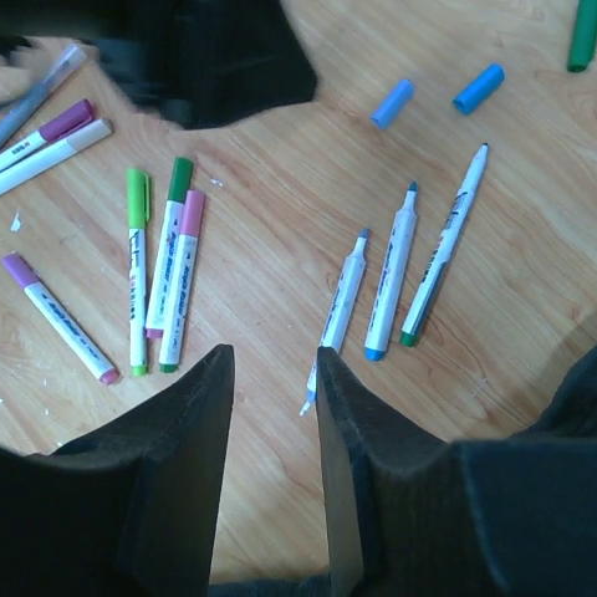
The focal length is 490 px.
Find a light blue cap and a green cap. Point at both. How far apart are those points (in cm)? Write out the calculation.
Light blue cap: pixel (392, 102), depth ~ 29.6 cm
Green cap: pixel (583, 34), depth ~ 27.7 cm
Offset in the image plane ~ 11.2 cm
Depth offset = 29.6 - 27.7 = 1.9 cm
Straight-line distance = sqrt(offset in the image plane**2 + depth offset**2) = sqrt(11.2**2 + 1.9**2) = 11.4 cm
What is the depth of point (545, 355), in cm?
28.4
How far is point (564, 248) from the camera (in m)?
0.284
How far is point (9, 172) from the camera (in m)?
0.350
